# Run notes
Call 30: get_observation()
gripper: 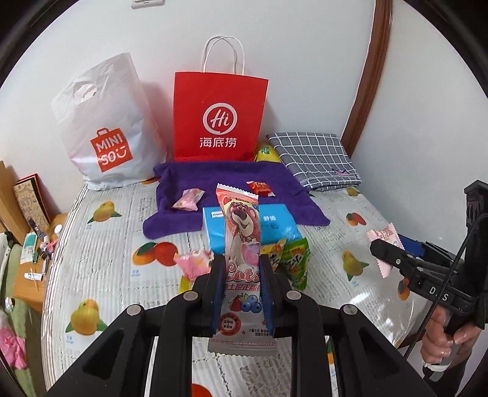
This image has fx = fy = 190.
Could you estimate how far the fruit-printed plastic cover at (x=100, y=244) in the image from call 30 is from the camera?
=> 27.9cm
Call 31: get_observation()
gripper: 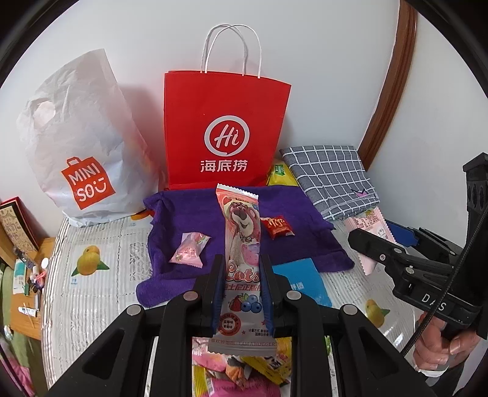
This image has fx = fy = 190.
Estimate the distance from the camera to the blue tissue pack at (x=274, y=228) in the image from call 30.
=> 29.7cm
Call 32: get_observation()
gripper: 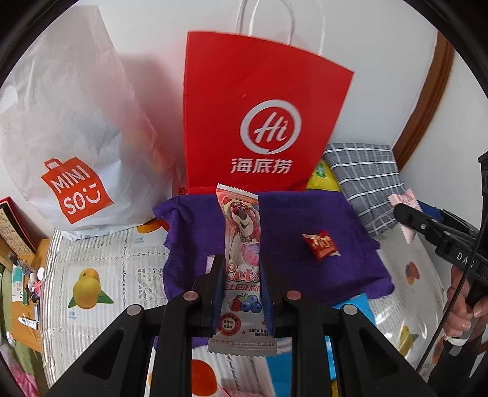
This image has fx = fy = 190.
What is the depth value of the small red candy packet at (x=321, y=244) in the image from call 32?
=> 27.4cm
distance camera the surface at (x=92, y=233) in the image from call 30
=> 29.2cm
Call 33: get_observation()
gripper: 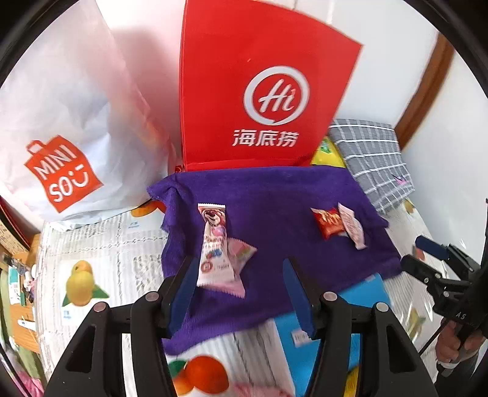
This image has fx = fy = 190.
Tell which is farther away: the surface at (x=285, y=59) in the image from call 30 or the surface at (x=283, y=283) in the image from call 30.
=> the surface at (x=285, y=59) in the image from call 30
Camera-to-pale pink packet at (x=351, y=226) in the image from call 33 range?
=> 25.2cm
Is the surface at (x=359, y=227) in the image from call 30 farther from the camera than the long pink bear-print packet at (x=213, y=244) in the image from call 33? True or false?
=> true
